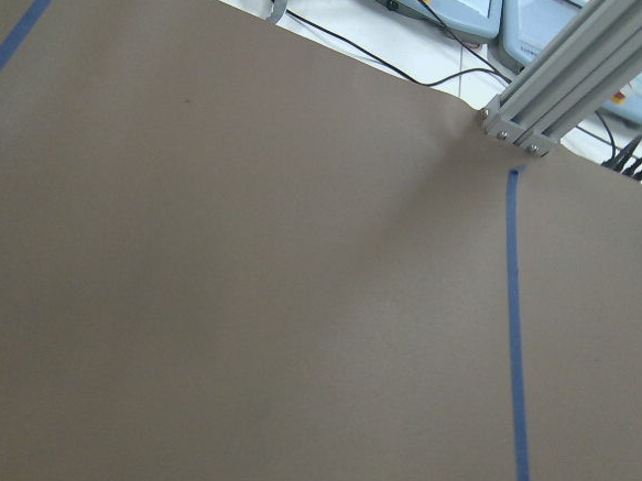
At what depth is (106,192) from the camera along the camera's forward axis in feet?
1.043

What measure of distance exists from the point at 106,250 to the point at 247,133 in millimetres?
135

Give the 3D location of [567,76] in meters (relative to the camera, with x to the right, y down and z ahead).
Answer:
(0.192, -0.128, 0.402)

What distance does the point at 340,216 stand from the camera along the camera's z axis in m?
0.373

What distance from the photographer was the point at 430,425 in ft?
1.059

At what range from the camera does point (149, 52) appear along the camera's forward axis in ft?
1.245

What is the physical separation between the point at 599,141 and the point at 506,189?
32.2 cm

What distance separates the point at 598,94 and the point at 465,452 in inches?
11.65

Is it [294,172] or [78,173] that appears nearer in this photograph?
[78,173]

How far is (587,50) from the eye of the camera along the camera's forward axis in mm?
385

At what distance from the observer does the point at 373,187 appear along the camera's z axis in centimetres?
39.6

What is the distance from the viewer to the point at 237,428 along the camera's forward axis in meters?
0.282

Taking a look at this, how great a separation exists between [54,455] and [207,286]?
118 millimetres

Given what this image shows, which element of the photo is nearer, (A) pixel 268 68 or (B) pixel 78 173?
(B) pixel 78 173

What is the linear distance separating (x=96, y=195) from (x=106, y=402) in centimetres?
12.6

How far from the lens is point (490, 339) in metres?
0.370

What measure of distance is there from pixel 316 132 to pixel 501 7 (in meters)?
0.505

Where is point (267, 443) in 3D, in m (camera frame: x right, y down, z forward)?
(-0.030, 0.113, 0.284)

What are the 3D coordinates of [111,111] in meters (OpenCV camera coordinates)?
(-0.142, -0.087, 0.346)

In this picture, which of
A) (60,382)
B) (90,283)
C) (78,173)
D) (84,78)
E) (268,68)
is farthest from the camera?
(268,68)

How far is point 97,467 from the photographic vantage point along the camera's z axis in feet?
0.821

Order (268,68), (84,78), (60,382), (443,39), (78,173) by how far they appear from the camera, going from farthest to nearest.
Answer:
(443,39) > (268,68) > (84,78) > (78,173) > (60,382)

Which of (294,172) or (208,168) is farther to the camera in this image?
(294,172)
